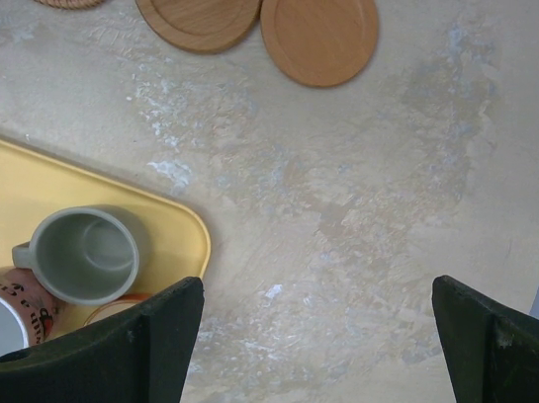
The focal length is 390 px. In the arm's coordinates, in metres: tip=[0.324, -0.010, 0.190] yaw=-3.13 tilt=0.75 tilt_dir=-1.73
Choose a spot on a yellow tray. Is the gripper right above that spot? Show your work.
Yellow tray: at (38, 185)
Where the gripper would land: (286, 227)
Gap right in the image ≈ -0.185 m
Gap up in the image ≈ 0.037 m
Image right, in the arm's axes = (cos(yaw), sin(yaw)) = (cos(-3.13), sin(-3.13)) = (-1.000, -0.012)
Image up, in the arm's axes = (-sin(yaw), cos(yaw)) = (0.012, -1.000)
Move = gap right * image right + gap up * image up = -0.185 * (-1.000, -0.012) + 0.037 * (0.012, -1.000) = (0.185, -0.035) m
New position = tip + move = (0.324, -0.010) + (0.185, -0.035) = (0.509, -0.045) m
Length of the move = sqrt(0.185^2 + (-0.035)^2) = 0.188 m
Lined up (within 0.02 m)? 0.188 >= 0.02, so no
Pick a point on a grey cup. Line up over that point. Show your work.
Grey cup: at (88, 252)
Where the gripper would land: (286, 227)
Gap right in the image ≈ -0.151 m
Gap up in the image ≈ -0.014 m
Image right, in the arm's axes = (cos(yaw), sin(yaw)) = (cos(-3.13), sin(-3.13)) = (-1.000, -0.012)
Image up, in the arm's axes = (-sin(yaw), cos(yaw)) = (0.012, -1.000)
Move = gap right * image right + gap up * image up = -0.151 * (-1.000, -0.012) + (-0.014) * (0.012, -1.000) = (0.151, 0.016) m
New position = tip + move = (0.324, -0.010) + (0.151, 0.016) = (0.475, 0.006) m
Length of the move = sqrt(0.151^2 + 0.016^2) = 0.152 m
Lined up before the move (within 0.02 m)? 0.152 >= 0.02, so no
